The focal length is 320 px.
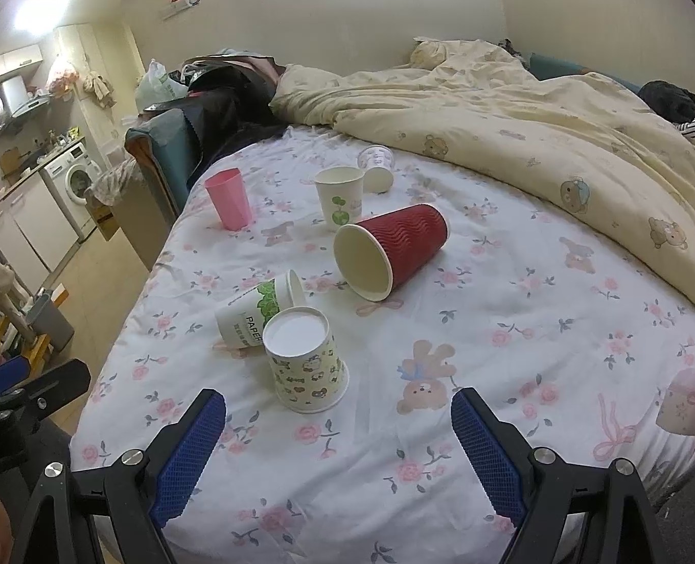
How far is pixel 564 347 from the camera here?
0.801ft

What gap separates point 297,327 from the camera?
0.240m

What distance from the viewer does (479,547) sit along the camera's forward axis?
13.8cm

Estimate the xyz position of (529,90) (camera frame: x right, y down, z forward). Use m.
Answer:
(0.547, -0.588, 0.701)

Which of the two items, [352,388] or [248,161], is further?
[248,161]

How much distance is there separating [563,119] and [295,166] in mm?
621

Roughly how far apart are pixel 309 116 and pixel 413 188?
1.889ft

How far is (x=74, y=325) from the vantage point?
3.894 feet

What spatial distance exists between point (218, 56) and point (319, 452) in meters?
1.577

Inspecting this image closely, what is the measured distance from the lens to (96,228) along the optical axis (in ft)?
6.984

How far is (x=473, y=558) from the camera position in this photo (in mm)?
134

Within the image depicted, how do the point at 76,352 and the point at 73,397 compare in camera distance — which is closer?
the point at 73,397

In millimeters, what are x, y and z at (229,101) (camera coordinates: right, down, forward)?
(-401, -639, 916)

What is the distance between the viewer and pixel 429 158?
0.579m

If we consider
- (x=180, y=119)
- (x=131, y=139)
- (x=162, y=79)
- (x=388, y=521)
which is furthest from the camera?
(x=162, y=79)

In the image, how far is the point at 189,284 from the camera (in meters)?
0.396

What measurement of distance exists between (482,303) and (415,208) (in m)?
0.133

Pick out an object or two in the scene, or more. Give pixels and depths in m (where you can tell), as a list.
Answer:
- cartoon-printed paper cup [307, 363]: 0.222 m
- cream bear-print quilt [580, 136]: 0.467 m
- green leaf band [268, 297]
- red ribbed paper cup [402, 243]: 0.311 m
- small clear patterned cup [379, 164]
- floral white bedsheet [530, 325]: 0.275 m
